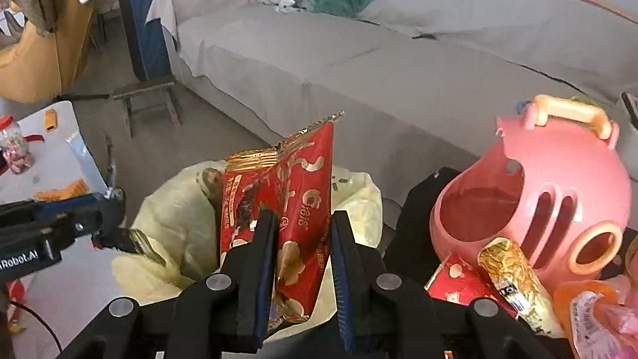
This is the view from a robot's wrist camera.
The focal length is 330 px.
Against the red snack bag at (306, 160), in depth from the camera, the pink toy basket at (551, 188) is farther.
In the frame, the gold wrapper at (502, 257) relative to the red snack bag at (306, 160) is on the right.
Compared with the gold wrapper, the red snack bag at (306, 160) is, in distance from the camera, closer.
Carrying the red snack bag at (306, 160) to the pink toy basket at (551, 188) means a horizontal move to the right in the frame.
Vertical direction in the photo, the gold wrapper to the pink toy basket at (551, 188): up.
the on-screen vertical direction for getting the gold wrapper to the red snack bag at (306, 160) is up
